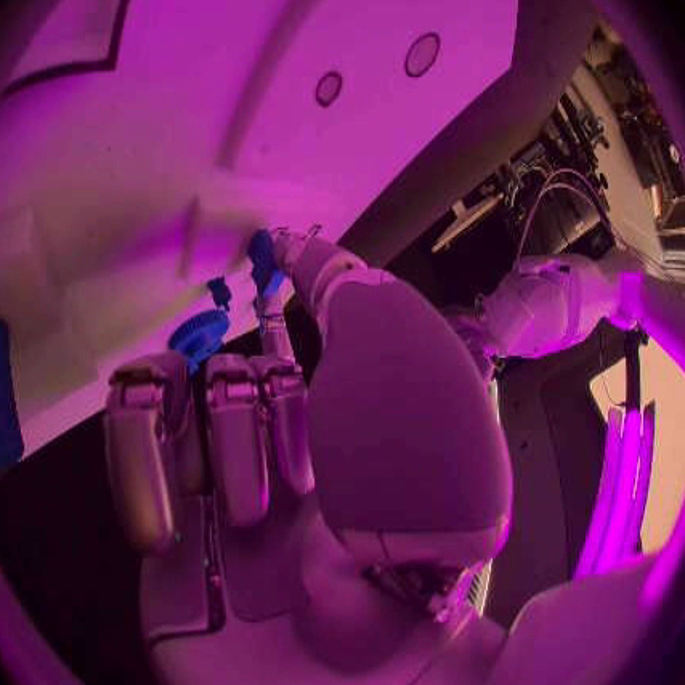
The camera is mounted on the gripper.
farther one between the surface at column 265, row 143 and the surface at column 196, row 318:
The surface at column 196, row 318.
farther one between the surface at column 228, row 265 and the surface at column 204, row 182:
The surface at column 228, row 265.
farther one between the surface at column 223, row 117 and the surface at column 178, row 249:
The surface at column 178, row 249.
the surface at column 334, row 215 camera distance:
170 mm.
line length the surface at column 178, row 249 to the surface at column 204, row 182:
36 mm.
